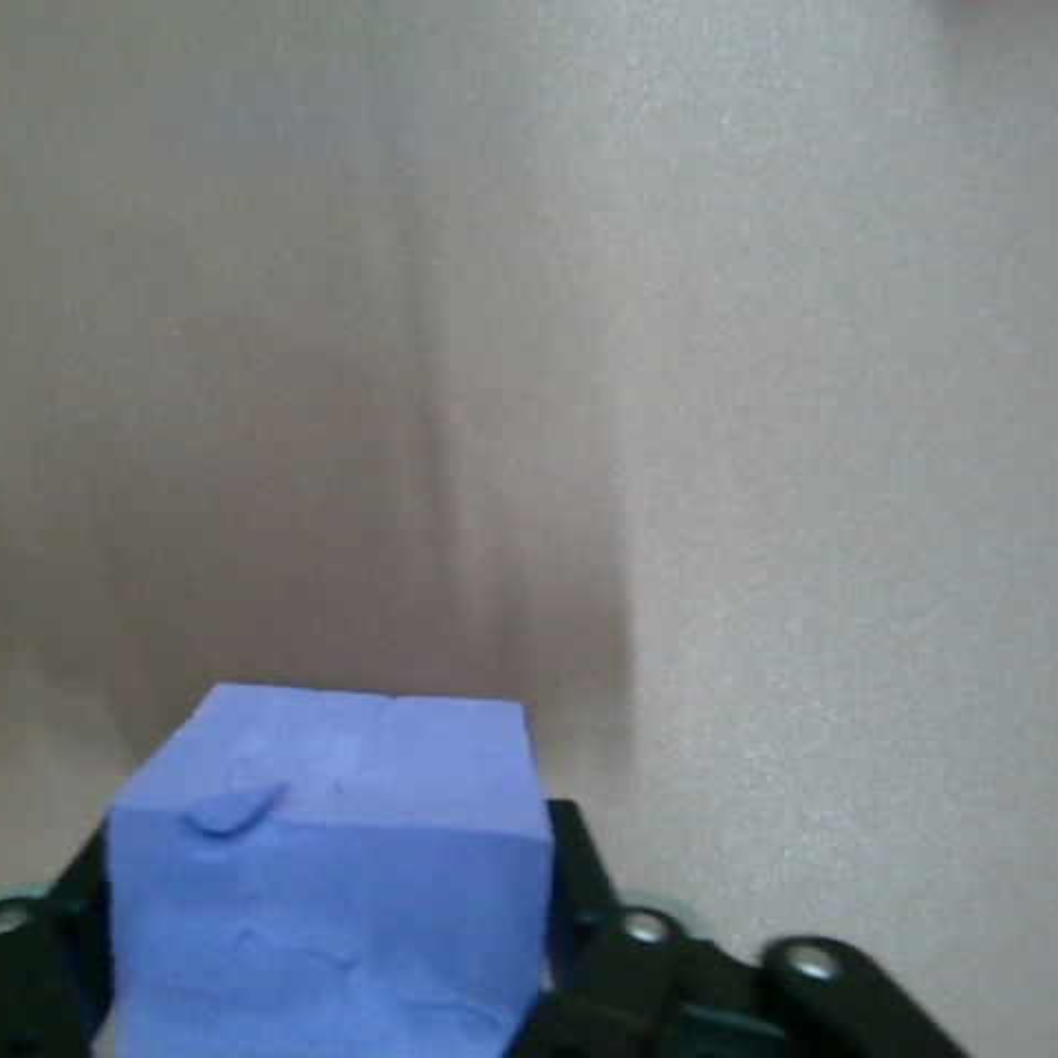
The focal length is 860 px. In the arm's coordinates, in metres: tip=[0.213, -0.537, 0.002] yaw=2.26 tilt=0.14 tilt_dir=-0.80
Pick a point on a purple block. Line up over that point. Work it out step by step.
Purple block: pixel (331, 860)
Where the gripper would land: (359, 839)
Error right in the image ≈ 0.009 m, after correcting for the viewing angle (in raw pixels, the point is left of the landing spot)
Error up in the image ≈ 0.026 m, after correcting for the viewing angle (in raw pixels, the point is below the landing spot)
Image right, in the arm's axes = (cos(yaw), sin(yaw)) = (cos(2.26), sin(2.26)) = (-0.636, 0.772)
Image up, in the arm's axes = (-sin(yaw), cos(yaw)) = (-0.772, -0.636)
Move = error right × image right + error up × image up = 0.009 × (-0.636, 0.772) + 0.026 × (-0.772, -0.636) = (-0.026, -0.010) m
Goal = tip + move = (0.213, -0.537) + (-0.026, -0.010) = (0.187, -0.547) m
Length of the move = √((-0.026)² + (-0.010)²) = 0.028 m
Already lined up (within 0.02 m)? 0.028 ≥ 0.02, so no
